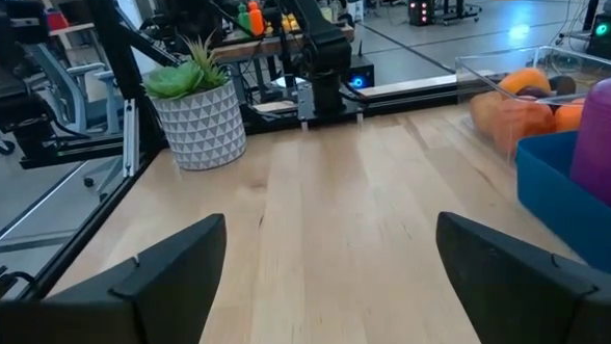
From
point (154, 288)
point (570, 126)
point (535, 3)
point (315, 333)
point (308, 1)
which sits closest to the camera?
point (154, 288)

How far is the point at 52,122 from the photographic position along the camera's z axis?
2.242 feet

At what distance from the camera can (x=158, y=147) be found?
0.662 meters

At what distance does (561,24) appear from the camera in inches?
161.68

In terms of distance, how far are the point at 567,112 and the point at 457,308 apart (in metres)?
0.269

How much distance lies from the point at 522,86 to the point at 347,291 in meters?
0.405

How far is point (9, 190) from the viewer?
103.57 inches

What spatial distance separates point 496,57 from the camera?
0.555 m

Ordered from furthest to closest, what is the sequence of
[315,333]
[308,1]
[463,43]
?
[463,43]
[308,1]
[315,333]

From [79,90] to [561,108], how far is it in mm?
2375

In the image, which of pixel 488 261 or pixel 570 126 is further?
pixel 570 126

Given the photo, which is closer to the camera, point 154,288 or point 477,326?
point 154,288

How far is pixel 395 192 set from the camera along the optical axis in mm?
427

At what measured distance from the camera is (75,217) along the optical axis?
2122mm

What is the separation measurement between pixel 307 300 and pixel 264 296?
0.134 feet

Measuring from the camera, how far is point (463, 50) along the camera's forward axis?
400.4cm

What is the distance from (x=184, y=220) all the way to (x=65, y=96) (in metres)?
2.100

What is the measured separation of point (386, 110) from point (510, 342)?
60.6 centimetres

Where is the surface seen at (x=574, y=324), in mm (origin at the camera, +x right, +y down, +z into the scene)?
(48, 27, 61)

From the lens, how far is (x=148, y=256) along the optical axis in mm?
74

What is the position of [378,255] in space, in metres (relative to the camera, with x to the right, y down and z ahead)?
(0.073, 0.083, 0.338)

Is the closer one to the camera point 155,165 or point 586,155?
point 586,155

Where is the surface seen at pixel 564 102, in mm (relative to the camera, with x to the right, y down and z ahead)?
(294, -79, 380)
